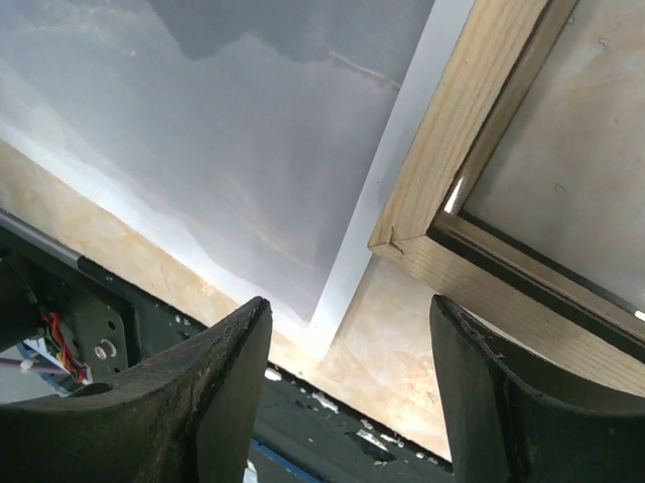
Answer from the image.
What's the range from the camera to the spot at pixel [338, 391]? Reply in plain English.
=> From the lens, the spot at pixel [338, 391] is about 208 millimetres away.
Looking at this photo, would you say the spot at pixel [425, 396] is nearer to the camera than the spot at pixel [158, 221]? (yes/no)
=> Yes.
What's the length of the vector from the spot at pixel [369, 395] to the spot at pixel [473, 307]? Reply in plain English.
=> Measured in 3D, the distance from the spot at pixel [369, 395] to the spot at pixel [473, 307] is 88 millimetres.
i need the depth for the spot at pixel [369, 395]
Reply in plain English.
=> Along the camera's viewing axis, the spot at pixel [369, 395] is 199 millimetres out.
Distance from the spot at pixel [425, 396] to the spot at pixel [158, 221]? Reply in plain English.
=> The vector from the spot at pixel [158, 221] to the spot at pixel [425, 396] has a length of 154 millimetres.
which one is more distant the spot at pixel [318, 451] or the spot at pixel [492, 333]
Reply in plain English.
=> Comparing the spot at pixel [318, 451] with the spot at pixel [492, 333], the object at greater depth is the spot at pixel [318, 451].
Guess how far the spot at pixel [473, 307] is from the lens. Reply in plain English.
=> The photo places the spot at pixel [473, 307] at a depth of 131 millimetres.
